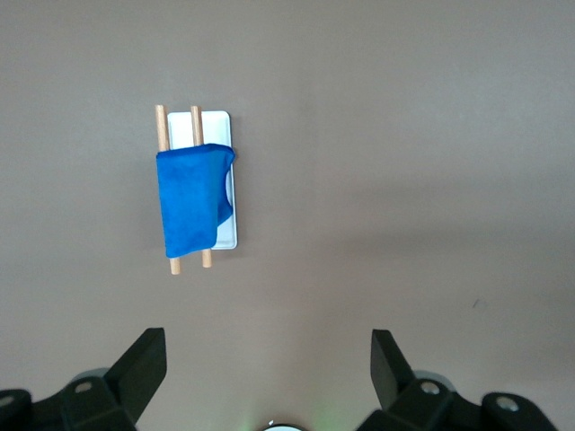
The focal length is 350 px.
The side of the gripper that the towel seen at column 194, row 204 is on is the left.
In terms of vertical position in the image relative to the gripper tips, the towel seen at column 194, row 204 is further up.
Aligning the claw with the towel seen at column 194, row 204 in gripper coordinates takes 130 millimetres to the left and 54 millimetres up.
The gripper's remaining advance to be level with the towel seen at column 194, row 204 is 349 millimetres.
